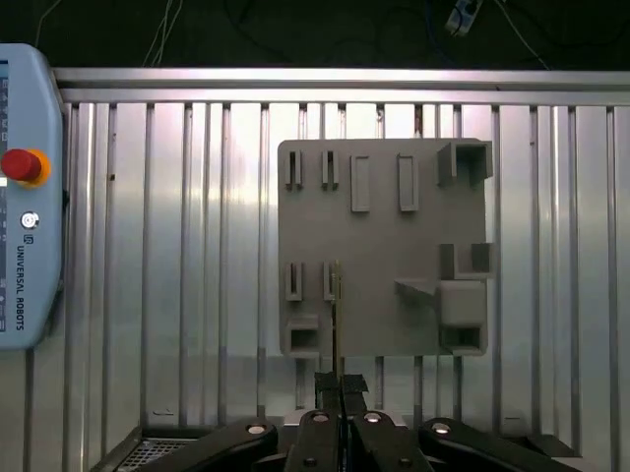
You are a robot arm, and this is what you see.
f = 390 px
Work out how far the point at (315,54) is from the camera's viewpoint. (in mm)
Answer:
1249
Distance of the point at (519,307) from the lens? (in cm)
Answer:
39.4
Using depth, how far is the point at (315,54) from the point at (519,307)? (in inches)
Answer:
43.5
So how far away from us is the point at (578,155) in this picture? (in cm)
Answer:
39.9
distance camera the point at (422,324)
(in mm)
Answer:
387
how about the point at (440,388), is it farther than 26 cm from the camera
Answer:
Yep
